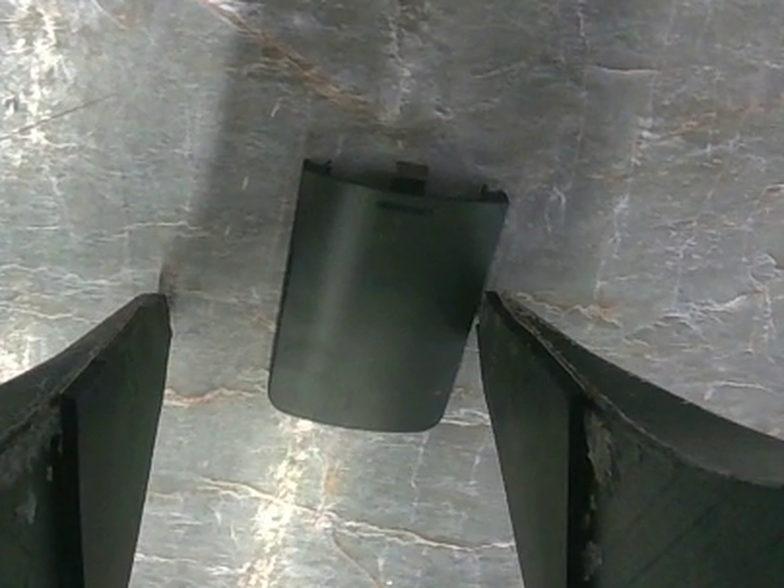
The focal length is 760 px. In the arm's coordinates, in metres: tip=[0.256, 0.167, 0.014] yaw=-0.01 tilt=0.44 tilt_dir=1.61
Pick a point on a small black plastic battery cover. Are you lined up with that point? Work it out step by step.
Small black plastic battery cover: at (389, 262)
Spot straight below the gripper: (320, 309)
Error right in the picture ≈ 0.013 m
Error up in the picture ≈ 0.012 m
Picture right, in the arm's axes = (cos(yaw), sin(yaw)) = (cos(-0.01), sin(-0.01)) = (1.000, -0.010)
Picture up, in the arm's axes = (-sin(yaw), cos(yaw)) = (0.010, 1.000)
Move = error right × picture right + error up × picture up = 0.013 × (1.000, -0.010) + 0.012 × (0.010, 1.000) = (0.013, 0.012) m
New position = tip + move = (0.256, 0.167) + (0.013, 0.012) = (0.269, 0.179) m
Distance to move = √(0.013² + 0.012²) = 0.018 m
Lined up (within 0.02 m)? 0.018 < 0.02, so yes
